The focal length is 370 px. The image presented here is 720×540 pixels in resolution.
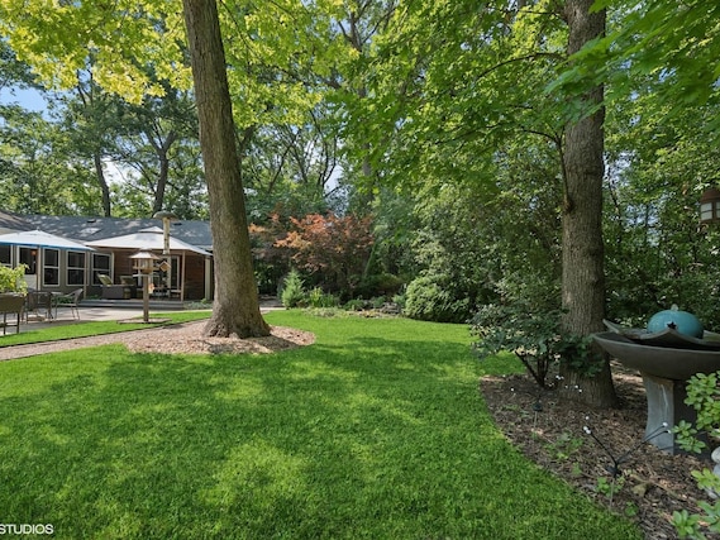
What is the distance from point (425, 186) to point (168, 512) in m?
5.81

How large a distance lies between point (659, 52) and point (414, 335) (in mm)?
6198

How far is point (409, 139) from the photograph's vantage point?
451cm

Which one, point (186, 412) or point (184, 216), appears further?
point (184, 216)

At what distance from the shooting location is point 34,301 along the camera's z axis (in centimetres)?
821

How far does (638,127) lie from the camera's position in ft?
18.5

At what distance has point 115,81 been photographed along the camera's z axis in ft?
28.5

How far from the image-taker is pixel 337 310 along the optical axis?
11404mm

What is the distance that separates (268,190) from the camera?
26007 mm

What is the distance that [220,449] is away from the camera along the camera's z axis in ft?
8.47

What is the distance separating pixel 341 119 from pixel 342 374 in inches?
116

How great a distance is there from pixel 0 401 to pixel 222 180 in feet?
13.1

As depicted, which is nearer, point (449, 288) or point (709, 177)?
point (709, 177)

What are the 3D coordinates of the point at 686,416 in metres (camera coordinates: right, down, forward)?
(2.42, 1.09, 2.77)

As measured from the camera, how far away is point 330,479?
7.39 feet

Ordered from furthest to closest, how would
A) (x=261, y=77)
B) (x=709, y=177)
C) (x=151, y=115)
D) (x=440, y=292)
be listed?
1. (x=151, y=115)
2. (x=261, y=77)
3. (x=440, y=292)
4. (x=709, y=177)

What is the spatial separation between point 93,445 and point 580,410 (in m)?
4.00

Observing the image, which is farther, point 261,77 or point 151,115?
point 151,115

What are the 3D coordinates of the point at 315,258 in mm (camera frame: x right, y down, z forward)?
(-1641, -419, 13530)

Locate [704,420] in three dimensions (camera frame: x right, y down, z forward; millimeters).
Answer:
(1625, 712, 1767)

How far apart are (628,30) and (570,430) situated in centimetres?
275

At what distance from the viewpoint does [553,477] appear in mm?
2350

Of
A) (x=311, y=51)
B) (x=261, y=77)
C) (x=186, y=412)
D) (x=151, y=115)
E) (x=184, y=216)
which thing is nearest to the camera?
(x=186, y=412)
